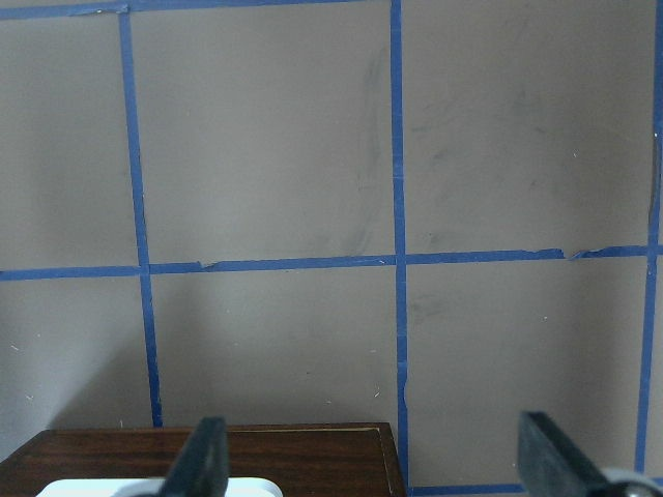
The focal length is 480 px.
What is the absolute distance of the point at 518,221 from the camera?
1.484ft

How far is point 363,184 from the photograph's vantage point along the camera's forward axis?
44.9 centimetres

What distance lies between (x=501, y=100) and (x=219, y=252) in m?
0.299

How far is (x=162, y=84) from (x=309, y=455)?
36.0cm

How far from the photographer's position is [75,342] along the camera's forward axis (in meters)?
0.472

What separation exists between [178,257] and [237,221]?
0.067 meters

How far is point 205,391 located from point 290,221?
19.1 centimetres

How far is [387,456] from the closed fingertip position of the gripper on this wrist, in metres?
0.288

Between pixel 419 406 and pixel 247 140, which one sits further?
pixel 419 406

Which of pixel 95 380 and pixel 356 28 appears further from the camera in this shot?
pixel 95 380

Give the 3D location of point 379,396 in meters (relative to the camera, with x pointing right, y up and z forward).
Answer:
(0.042, -0.150, 0.476)

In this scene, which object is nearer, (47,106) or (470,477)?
(47,106)

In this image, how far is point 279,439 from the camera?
44.8 cm

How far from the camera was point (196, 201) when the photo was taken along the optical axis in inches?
17.81

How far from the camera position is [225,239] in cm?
45.7

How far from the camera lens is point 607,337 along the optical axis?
0.466 m

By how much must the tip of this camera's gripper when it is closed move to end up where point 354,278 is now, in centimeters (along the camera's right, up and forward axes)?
(0.6, 2.9, 30.1)

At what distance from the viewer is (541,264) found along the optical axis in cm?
45.7

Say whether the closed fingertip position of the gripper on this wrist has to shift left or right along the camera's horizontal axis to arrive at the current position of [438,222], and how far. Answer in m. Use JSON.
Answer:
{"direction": "right", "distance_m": 0.085}

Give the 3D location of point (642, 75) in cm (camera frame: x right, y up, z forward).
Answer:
(27.9, 15.6, 43.5)

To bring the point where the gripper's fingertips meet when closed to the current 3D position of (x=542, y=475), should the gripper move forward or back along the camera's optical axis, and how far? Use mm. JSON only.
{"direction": "back", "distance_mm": 34}

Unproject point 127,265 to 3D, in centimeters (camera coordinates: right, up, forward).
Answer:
(-20.2, -1.9, 46.1)

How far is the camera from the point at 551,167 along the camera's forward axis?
44.6 centimetres

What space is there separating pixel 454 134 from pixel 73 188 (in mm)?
361

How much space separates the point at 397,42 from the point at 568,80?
0.160m
